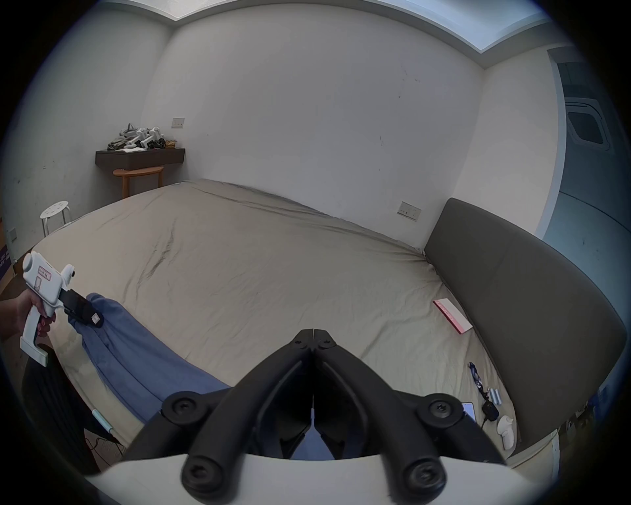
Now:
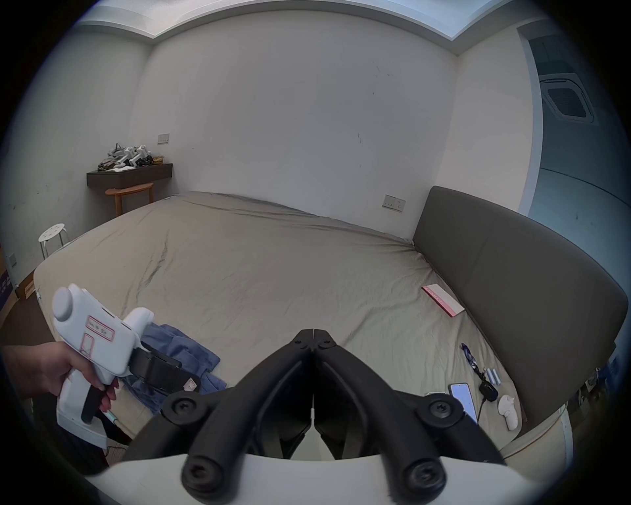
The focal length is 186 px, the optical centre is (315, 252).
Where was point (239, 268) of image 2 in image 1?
[250, 266]
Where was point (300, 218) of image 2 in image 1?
[314, 217]
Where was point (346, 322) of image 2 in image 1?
[362, 334]
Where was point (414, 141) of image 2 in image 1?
[435, 151]
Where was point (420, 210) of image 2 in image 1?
[434, 220]
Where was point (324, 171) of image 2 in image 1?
[342, 171]
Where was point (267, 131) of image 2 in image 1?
[287, 124]
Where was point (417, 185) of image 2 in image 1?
[434, 196]
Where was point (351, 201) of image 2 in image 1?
[366, 205]
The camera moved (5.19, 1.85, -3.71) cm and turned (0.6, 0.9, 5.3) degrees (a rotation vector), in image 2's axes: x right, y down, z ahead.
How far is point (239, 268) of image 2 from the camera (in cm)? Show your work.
In image 1: (250, 266)
Lens distortion: small
Corrected for the turn = (250, 266) rotated by (-0.6, -0.9, -5.3) degrees = (248, 274)
Shift in x = 248 - 239 = 9 px, too small to triangulate
Estimated depth ≈ 62.5 cm
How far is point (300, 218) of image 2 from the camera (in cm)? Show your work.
In image 1: (314, 217)
Lens distortion: small
Corrected for the turn = (314, 217) rotated by (-0.6, -0.9, -5.3) degrees = (308, 219)
Shift in x = 308 - 300 = 8 px, too small to triangulate
Estimated depth ≈ 125.2 cm
